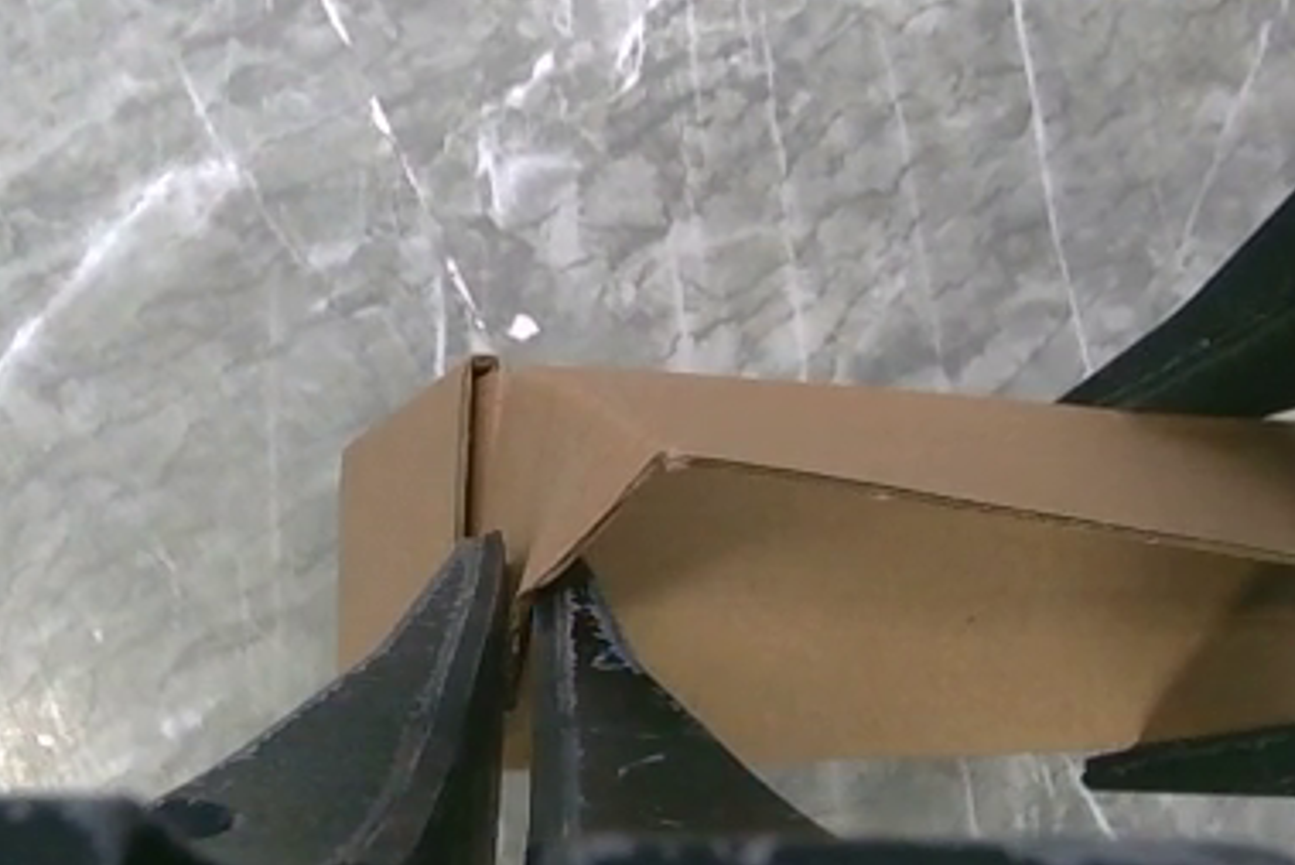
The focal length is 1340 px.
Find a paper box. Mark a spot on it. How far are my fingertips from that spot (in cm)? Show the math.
Where the fingertips would meet: pixel (526, 581), depth ≈ 14.9 cm
Paper box: pixel (852, 569), depth ≈ 16.7 cm
Forward = object depth − fingertip depth = 16.7 − 14.9 = 1.8 cm
Right of the fingertips ≈ 4.0 cm
Down from the fingertips ≈ 0.1 cm
Total distance = √(forward² + right² + down²) = √(1.8² + 4.0² + 0.1²) = 4.4 cm
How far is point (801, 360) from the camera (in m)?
0.302
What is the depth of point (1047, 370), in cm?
31.9
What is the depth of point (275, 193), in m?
0.279
